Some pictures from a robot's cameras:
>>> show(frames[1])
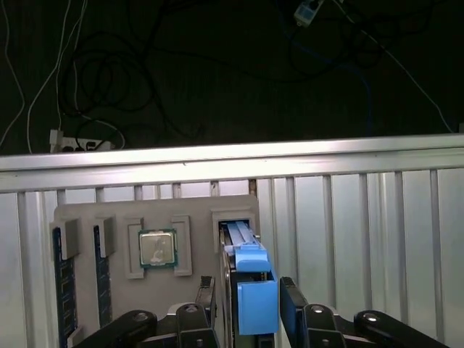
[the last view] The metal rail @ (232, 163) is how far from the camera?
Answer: around 302 mm
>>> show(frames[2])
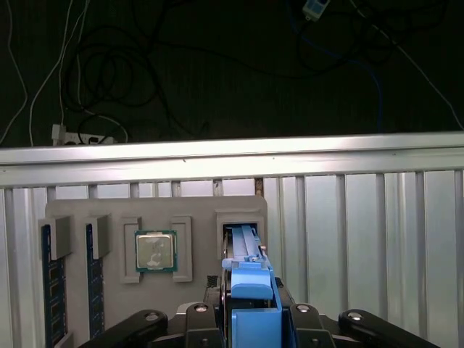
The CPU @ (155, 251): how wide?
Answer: around 37 mm
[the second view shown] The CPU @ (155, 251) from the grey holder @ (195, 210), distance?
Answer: around 51 mm
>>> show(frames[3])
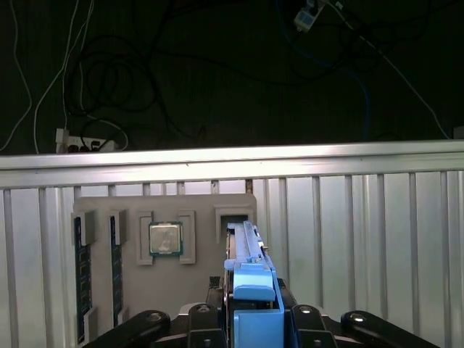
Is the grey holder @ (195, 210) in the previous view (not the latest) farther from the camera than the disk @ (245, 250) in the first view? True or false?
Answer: true
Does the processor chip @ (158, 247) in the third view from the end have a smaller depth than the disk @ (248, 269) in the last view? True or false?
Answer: false
